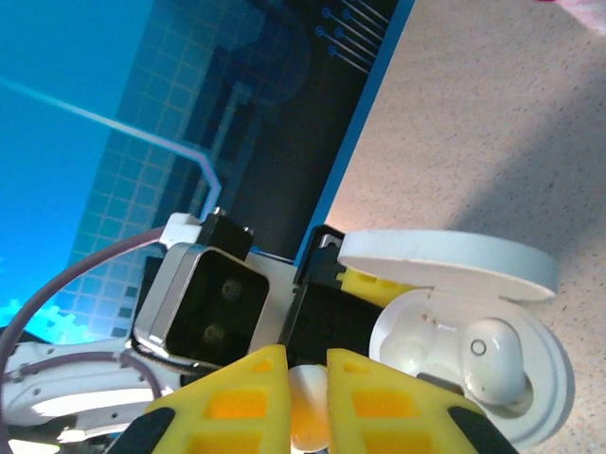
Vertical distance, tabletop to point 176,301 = 340 millimeters
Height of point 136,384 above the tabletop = 309 millimeters
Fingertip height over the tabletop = 316 millimeters
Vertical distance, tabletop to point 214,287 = 328 millimeters
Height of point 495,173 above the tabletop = 0 millimeters
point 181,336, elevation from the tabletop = 335 millimeters
